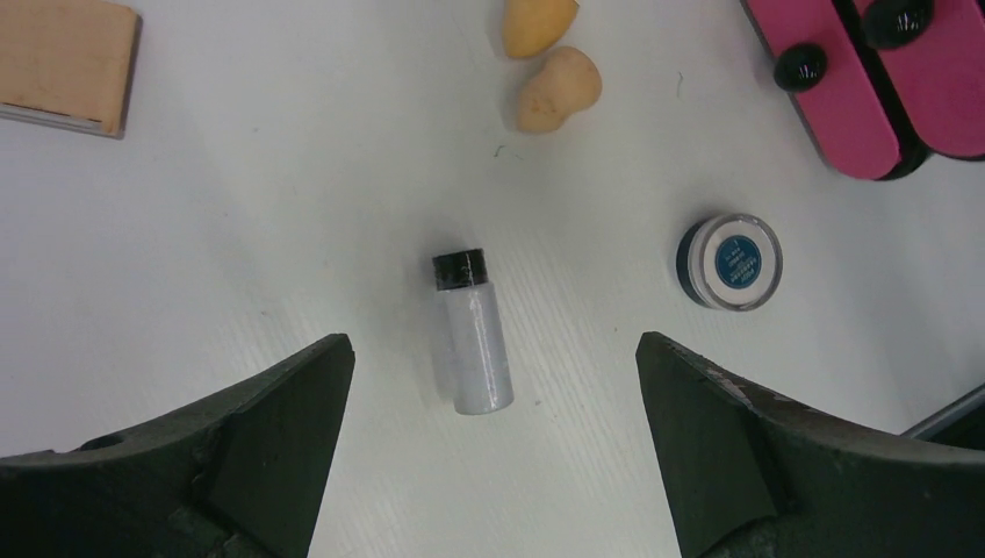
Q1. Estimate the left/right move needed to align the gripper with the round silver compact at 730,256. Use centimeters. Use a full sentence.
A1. The lateral offset of the round silver compact at 730,256 from the gripper fingertips is 15.0 cm right.

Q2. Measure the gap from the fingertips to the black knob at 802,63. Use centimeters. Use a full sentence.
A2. The separation between the fingertips and the black knob at 802,63 measures 30.1 cm.

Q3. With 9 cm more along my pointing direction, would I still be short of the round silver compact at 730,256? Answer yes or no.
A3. Yes.

